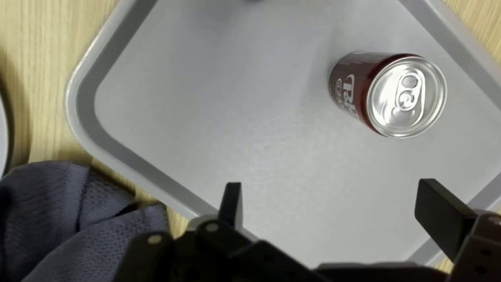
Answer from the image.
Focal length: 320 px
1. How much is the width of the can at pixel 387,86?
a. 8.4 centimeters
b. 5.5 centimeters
b. 5.5 centimeters
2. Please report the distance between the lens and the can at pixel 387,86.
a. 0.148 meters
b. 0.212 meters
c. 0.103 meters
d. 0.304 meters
b. 0.212 meters
